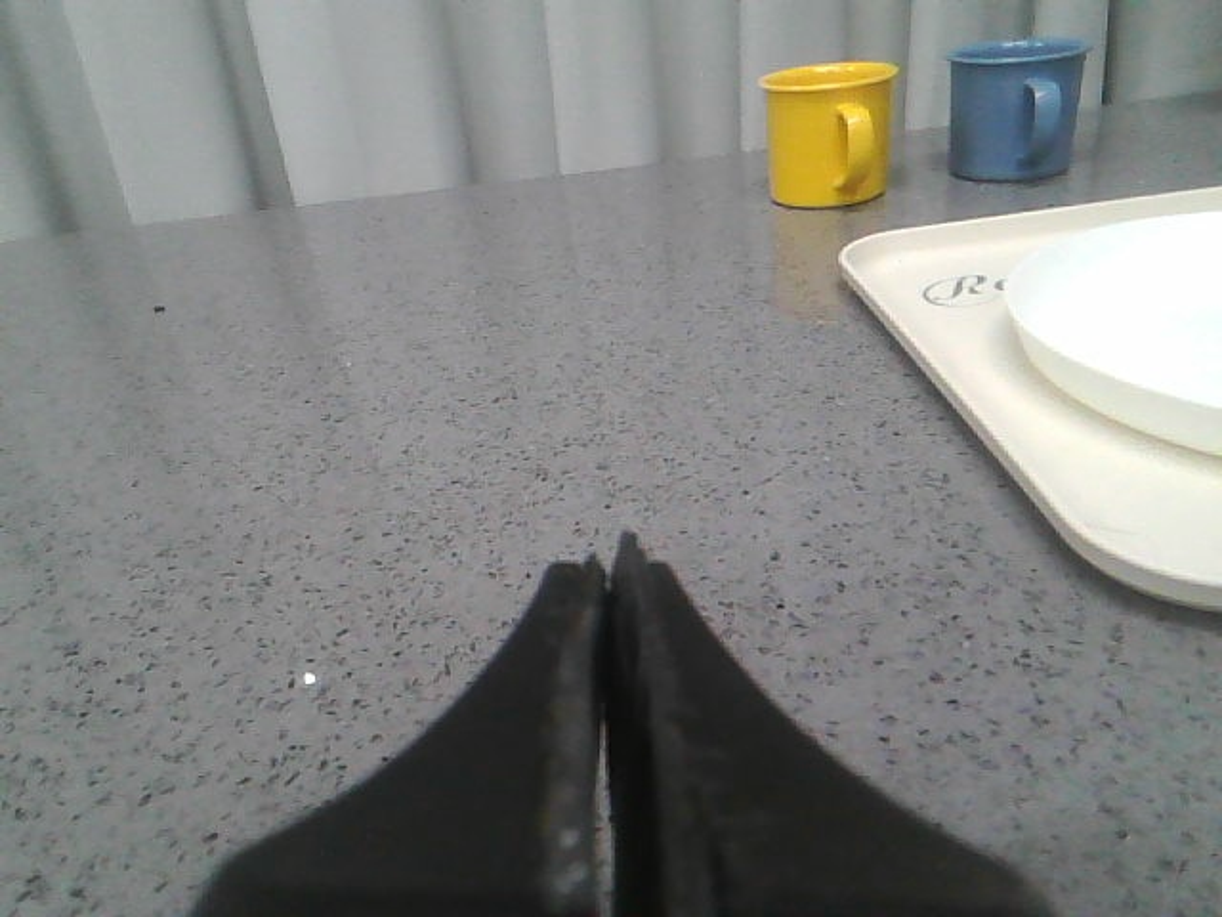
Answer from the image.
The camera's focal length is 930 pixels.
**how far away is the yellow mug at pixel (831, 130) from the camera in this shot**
52.0 cm

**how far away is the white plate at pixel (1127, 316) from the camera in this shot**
35.4 cm

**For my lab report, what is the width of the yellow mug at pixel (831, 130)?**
6.8 cm

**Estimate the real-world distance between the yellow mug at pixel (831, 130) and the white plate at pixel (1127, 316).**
21.7 cm

